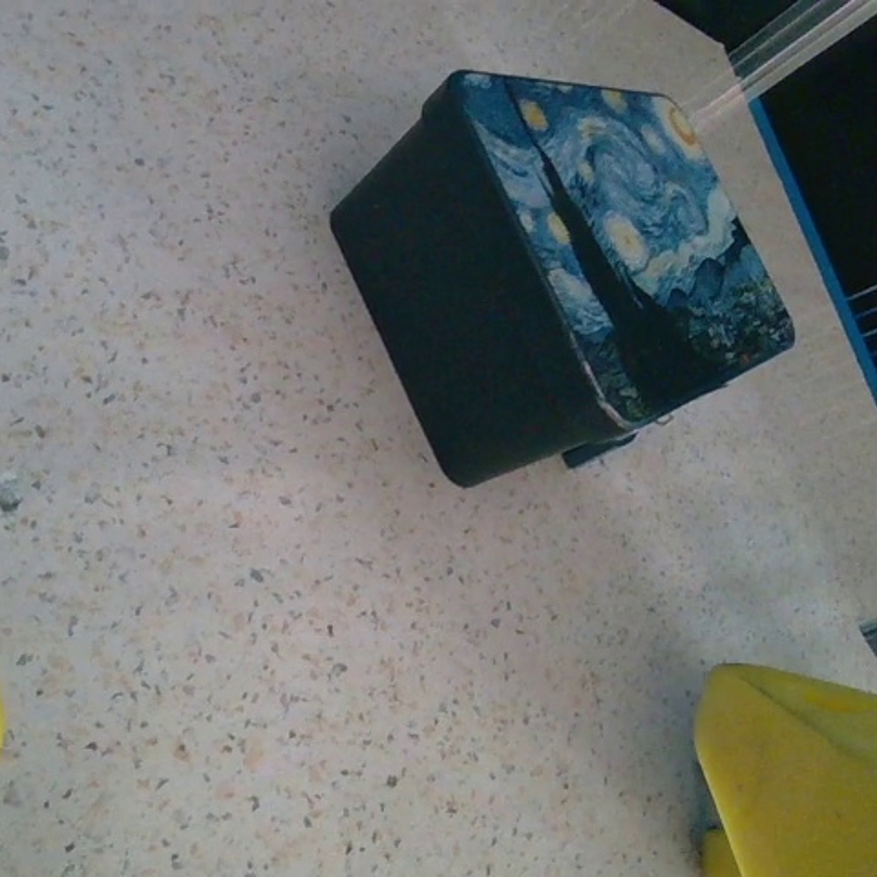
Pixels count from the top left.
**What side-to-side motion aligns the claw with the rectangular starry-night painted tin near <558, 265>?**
Looks like 2.6 in right.

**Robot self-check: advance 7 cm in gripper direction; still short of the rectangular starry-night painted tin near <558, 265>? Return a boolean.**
True

